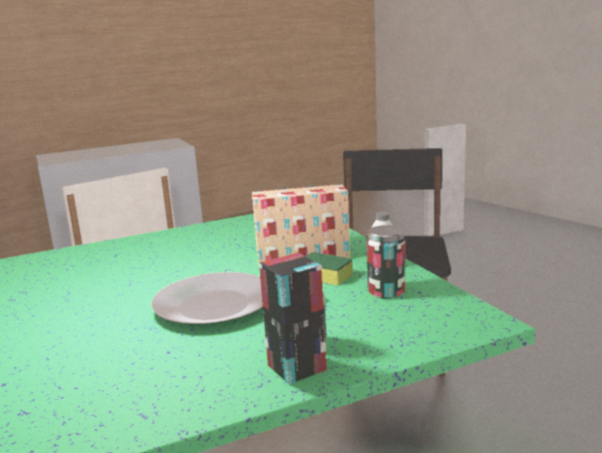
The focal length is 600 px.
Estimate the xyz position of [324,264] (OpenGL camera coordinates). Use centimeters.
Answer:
(5.1, -8.3, -131.6)

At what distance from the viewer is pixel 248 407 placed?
89.8 centimetres

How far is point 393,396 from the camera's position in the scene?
2321 mm

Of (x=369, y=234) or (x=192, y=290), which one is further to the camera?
(x=192, y=290)

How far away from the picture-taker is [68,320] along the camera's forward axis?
1214 mm

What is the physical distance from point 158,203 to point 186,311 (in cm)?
134.5

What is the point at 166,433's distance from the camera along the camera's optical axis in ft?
2.789

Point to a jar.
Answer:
[386, 261]

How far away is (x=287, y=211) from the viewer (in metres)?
1.385

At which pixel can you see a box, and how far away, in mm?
(301,222), 1398 mm

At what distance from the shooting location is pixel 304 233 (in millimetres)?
1407

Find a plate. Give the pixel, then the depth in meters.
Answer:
[209,297], 1.272 meters

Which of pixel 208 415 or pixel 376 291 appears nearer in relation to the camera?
pixel 208 415

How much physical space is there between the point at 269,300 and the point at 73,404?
1.111 ft

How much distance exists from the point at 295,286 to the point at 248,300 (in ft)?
1.172

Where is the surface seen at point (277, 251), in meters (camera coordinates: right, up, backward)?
(-0.054, -0.058, -1.411)

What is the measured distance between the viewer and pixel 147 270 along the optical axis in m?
1.453

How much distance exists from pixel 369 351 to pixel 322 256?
1.209 feet

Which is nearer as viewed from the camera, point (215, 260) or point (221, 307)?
point (221, 307)

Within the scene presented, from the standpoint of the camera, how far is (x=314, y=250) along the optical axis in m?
1.422
